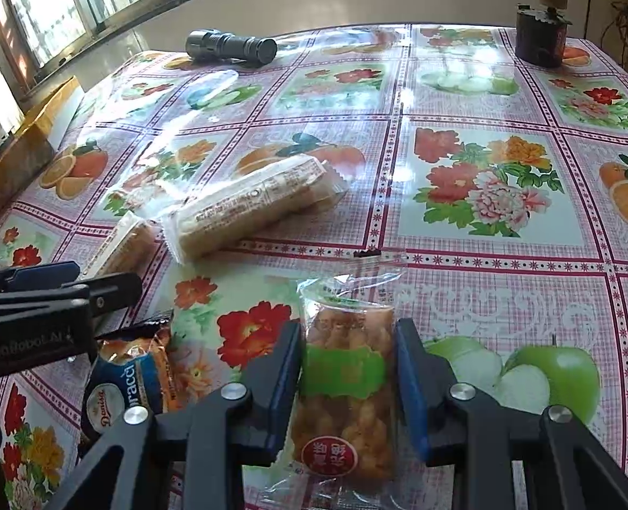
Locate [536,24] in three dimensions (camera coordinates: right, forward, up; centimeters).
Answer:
(20.9, 20.7, 22.6)

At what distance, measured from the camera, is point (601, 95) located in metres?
0.189

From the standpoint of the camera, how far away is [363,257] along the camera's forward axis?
0.151 meters

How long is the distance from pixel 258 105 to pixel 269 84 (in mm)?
44

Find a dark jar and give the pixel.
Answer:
(541,34)

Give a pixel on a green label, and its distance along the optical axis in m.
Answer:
(343,371), 0.098 m

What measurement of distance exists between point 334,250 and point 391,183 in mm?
52

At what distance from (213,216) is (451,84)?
21.6 centimetres

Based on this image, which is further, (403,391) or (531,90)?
(531,90)

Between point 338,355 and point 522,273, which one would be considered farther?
point 522,273

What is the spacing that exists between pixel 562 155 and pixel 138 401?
26.4cm

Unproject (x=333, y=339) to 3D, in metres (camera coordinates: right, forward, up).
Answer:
(0.006, 0.104, -0.027)

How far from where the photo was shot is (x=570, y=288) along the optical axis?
113 mm

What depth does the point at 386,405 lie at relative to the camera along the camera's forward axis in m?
0.093

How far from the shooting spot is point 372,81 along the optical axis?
25.7cm

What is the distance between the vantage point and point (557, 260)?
0.123m

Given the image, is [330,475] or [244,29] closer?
[330,475]

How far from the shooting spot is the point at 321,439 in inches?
3.49

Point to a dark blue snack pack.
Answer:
(135, 388)

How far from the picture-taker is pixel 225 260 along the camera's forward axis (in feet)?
0.551
